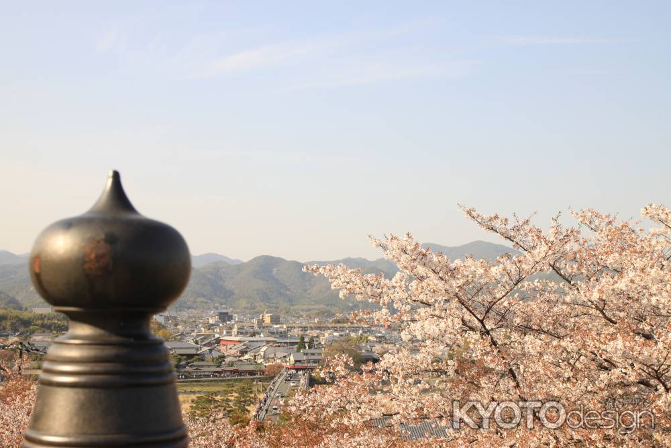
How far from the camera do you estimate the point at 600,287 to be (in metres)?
7.84

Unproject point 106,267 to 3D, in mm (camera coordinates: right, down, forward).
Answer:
(-725, 138, 2021)

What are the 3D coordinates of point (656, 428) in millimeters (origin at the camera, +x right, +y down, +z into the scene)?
(3576, 2280, 7117)

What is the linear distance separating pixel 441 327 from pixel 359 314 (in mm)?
1725

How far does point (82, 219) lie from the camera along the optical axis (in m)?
2.10

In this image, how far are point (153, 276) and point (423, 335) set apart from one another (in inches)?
231

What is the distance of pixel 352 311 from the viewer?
933 centimetres

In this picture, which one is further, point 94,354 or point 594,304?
point 594,304

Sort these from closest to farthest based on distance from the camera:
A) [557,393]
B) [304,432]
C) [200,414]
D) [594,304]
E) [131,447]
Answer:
[131,447] → [557,393] → [594,304] → [304,432] → [200,414]

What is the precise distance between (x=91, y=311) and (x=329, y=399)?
23.0 ft

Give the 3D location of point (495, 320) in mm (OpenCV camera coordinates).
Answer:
(1973, 1191, 7879)

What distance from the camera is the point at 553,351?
723cm

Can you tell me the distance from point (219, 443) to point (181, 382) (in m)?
42.8

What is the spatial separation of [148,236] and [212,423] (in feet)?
58.6

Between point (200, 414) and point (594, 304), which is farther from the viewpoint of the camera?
point (200, 414)

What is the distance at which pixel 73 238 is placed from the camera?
2053 millimetres

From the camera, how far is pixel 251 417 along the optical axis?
26.5 meters

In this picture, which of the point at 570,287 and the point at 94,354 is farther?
the point at 570,287

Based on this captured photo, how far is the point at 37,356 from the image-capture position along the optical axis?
48.5m

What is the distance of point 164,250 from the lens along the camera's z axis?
212cm

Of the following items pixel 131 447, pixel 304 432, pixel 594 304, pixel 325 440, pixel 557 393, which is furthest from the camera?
pixel 304 432

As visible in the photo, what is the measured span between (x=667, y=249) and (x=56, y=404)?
10.00 meters

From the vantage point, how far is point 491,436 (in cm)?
692
